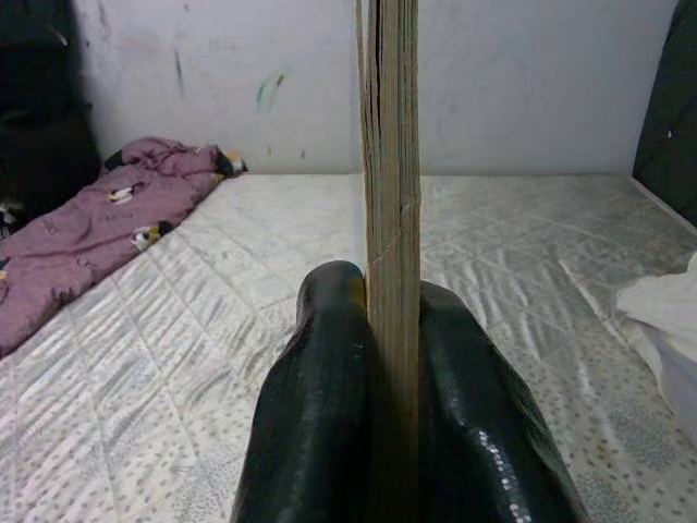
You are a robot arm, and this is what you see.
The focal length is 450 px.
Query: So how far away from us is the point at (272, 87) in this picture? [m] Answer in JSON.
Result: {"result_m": 1.452}
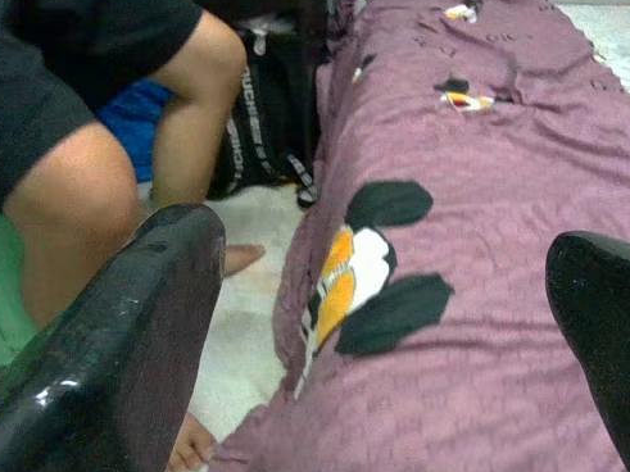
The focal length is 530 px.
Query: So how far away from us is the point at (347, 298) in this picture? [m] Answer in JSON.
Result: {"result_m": 0.476}
